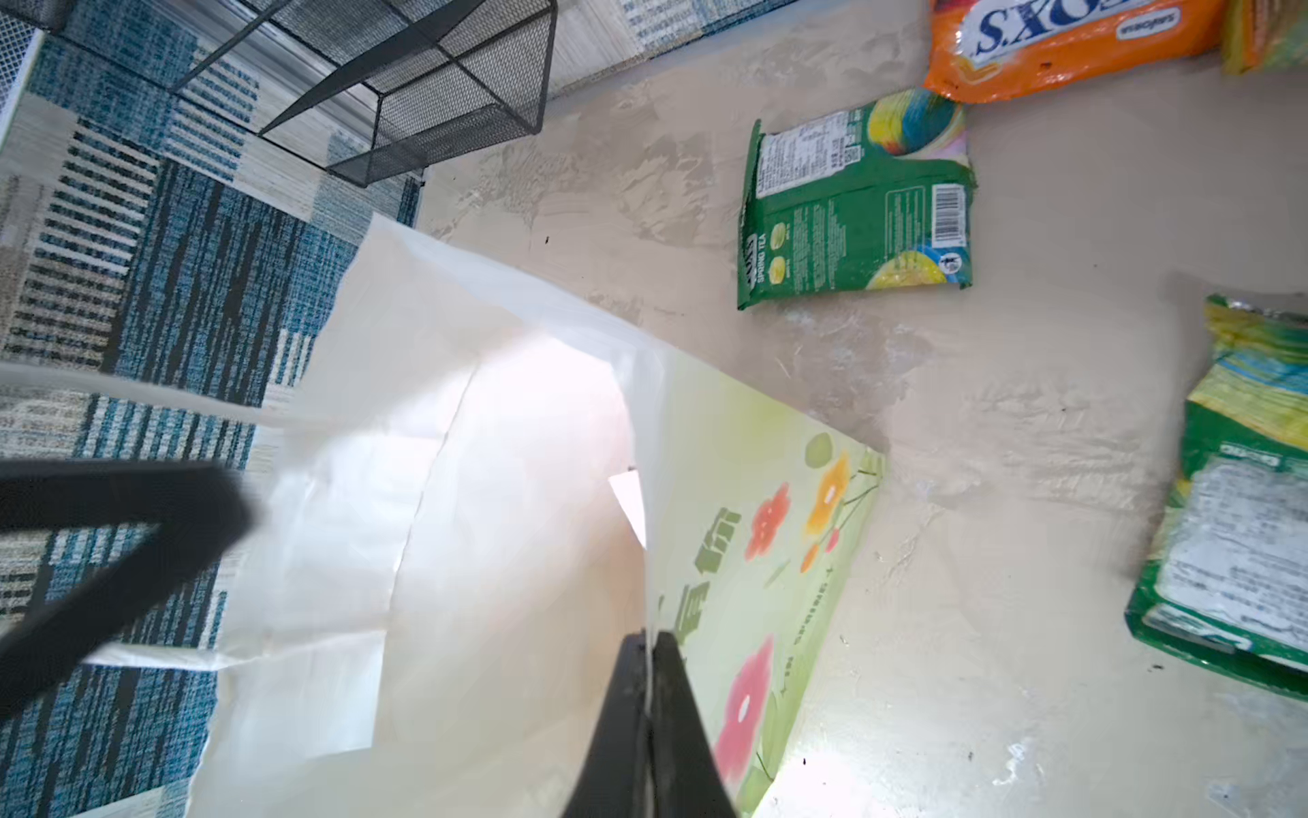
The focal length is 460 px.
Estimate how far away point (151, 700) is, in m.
0.538
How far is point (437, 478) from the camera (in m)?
0.198
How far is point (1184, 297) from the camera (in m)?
0.233
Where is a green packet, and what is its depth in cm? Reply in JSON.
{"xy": [860, 185], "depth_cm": 29.9}
